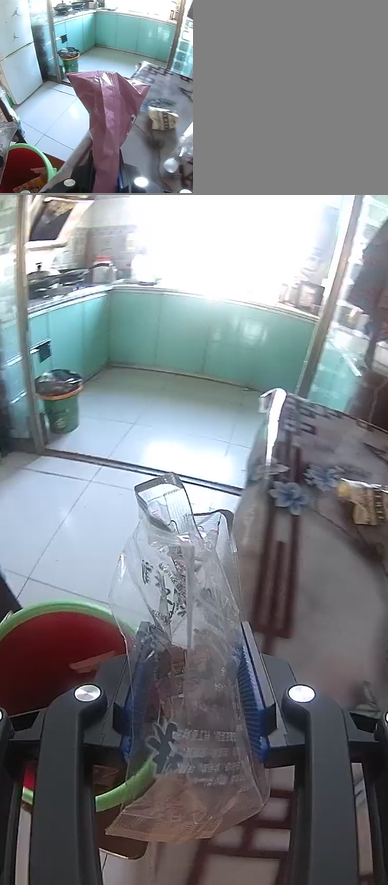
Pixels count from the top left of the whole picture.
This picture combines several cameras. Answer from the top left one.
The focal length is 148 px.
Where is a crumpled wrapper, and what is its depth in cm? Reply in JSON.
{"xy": [162, 119], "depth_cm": 38.7}
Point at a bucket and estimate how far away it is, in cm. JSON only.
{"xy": [22, 165], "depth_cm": 47.0}
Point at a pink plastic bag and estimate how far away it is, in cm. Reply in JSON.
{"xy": [106, 120], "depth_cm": 9.6}
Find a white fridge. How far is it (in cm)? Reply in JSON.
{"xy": [10, 38], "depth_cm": 107.8}
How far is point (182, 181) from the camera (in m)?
0.292
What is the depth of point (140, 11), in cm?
222.8
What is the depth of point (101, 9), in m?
2.241
